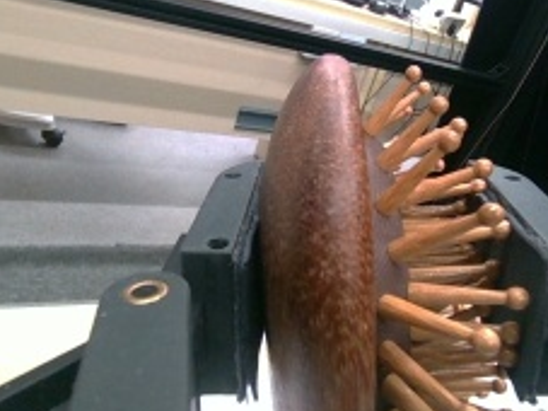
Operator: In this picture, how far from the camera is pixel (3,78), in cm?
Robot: 119.5 cm.
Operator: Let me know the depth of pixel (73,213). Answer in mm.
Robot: 1505 mm.
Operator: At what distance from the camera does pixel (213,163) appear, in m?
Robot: 2.009 m.
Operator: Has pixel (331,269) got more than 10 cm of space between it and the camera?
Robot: No.
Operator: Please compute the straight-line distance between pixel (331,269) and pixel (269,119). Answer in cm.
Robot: 144.0 cm.
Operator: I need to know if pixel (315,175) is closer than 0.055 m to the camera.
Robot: No.
